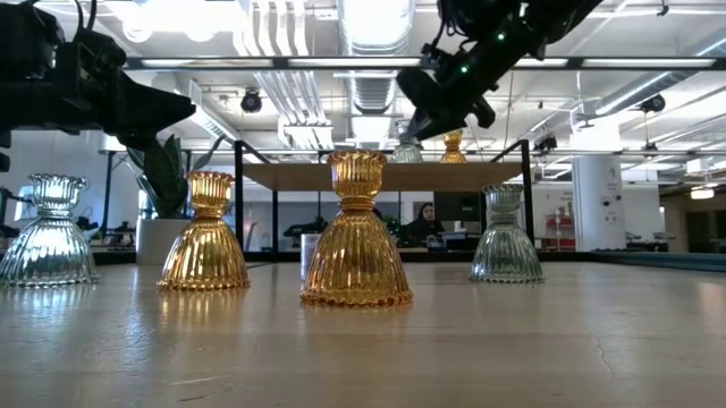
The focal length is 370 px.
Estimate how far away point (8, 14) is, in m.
0.401
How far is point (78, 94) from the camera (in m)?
0.344
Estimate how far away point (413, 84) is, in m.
0.475
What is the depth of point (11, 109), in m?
0.396
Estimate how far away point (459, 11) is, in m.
0.486
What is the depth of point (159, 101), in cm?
42.1
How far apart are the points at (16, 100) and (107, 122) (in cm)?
8.1
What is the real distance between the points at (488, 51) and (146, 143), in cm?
46.2
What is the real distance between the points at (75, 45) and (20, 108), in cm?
11.9
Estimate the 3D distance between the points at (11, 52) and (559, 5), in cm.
61.3
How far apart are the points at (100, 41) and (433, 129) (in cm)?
44.5
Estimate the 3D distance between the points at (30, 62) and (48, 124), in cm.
7.3
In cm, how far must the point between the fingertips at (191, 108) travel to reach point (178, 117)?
2.2
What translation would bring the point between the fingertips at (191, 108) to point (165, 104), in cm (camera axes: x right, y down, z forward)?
-1.8, 0.2, -2.5
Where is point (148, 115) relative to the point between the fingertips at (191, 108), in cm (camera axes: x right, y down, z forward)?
-3.3, 1.6, -3.4
